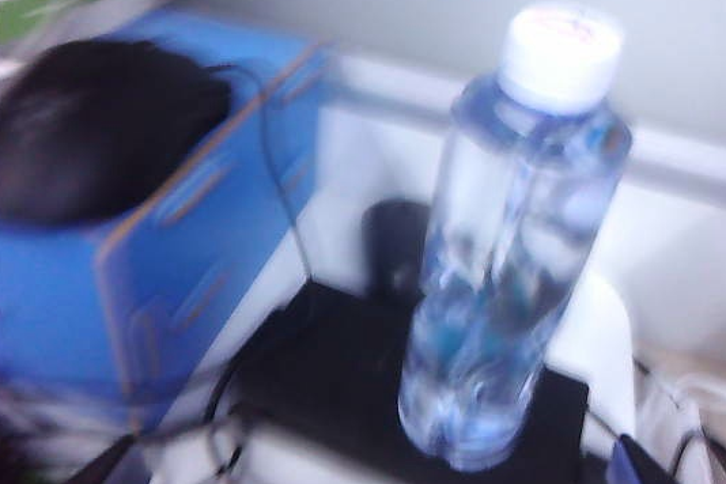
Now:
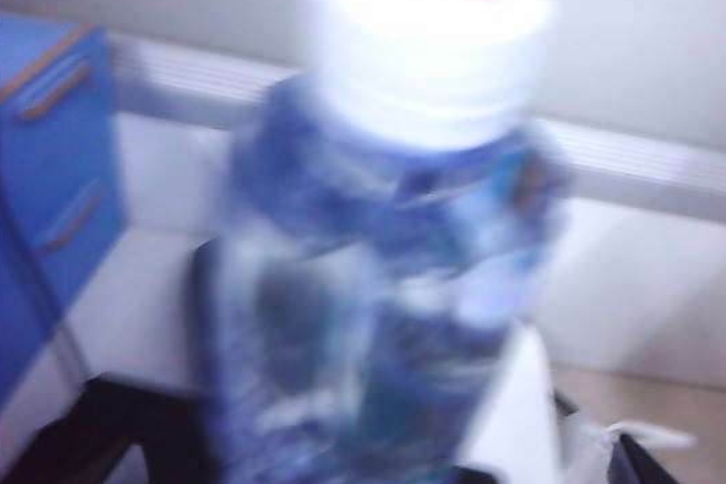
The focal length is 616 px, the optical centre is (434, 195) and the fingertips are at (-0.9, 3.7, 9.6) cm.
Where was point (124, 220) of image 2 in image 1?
[318, 184]
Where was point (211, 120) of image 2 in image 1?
[389, 114]
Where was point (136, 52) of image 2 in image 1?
[340, 65]
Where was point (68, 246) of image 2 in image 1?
[291, 192]
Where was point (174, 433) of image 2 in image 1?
[360, 319]
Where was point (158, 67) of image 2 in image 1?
[354, 76]
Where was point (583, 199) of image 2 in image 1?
[673, 194]
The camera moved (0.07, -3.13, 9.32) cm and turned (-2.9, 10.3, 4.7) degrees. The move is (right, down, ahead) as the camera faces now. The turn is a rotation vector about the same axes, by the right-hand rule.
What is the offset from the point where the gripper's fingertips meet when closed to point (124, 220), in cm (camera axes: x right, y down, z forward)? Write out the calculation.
Same point in image 1: (318, 184)
Lens distortion: small
Without the rotation = (318, 184) rotated by (2.9, -10.3, -4.7) degrees = (196, 166)
Parallax in x = 196 − 124 = 72 px
Pixels from centre = 196 − 434 = -238 px
Depth = (focal length × move right − pixels from centre × move ahead) ÷ parallax = (616 × 0.07 − (-238) × 9.32) ÷ 72 = (43.12 − (-2218.16)) ÷ 72 = 2261.28 ÷ 72 = 31.4 cm
Right of the camera = (x − centre x) × depth ÷ focal length = (124 − 434) × 31.4 ÷ 616 = -15.8 cm
Down from the camera = (y − centre y) × depth ÷ focal length = (220 − 195) × 31.4 ÷ 616 = 1.3 cm
From the fingertips = (right, down, depth) − fingertips = (-15.8, 1.3, 31.4) − (-0.9, 3.7, 9.6) = (-14.9, -2.4, 21.8) cm
Between the fingers? no
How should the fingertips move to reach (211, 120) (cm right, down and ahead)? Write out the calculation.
Same point in image 1: (389, 114)
Lens distortion: small
Without the rotation = (389, 114) rotated by (2.9, -10.3, -4.7) degrees = (266, 88)
Parallax in x = 266 − 211 = 55 px
Pixels from centre = 266 − 434 = -168 px
Depth = (focal length × move right − pixels from centre × move ahead) ÷ parallax = (616 × 0.07 − (-168) × 9.32) ÷ 55 = (43.12 − (-1565.76)) ÷ 55 = 1608.88 ÷ 55 = 29.3 cm
Right of the camera = (x − centre x) × depth ÷ focal length = (211 − 434) × 29.3 ÷ 616 = -10.6 cm
Down from the camera = (y − centre y) × depth ÷ focal length = (120 − 195) × 29.3 ÷ 616 = -3.6 cm
From the fingertips = (right, down, depth) − fingertips = (-10.6, -3.6, 29.3) − (-0.9, 3.7, 9.6) = (-9.7, -7.3, 19.7) cm
Between the fingers? no
